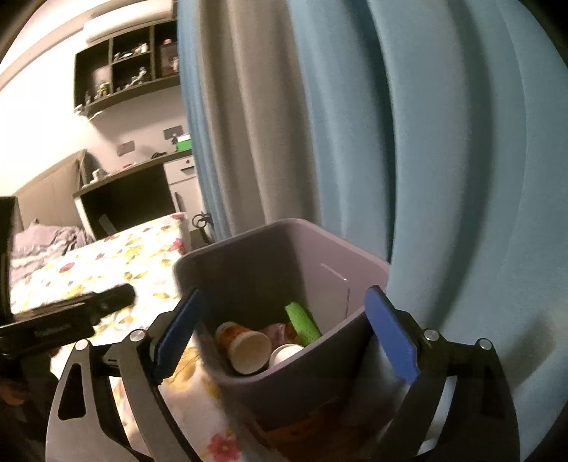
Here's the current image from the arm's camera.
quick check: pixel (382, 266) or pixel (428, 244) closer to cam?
pixel (428, 244)
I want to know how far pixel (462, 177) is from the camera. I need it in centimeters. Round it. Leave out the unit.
11
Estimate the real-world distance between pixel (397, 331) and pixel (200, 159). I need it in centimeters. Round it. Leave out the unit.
112
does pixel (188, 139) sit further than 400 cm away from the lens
No.
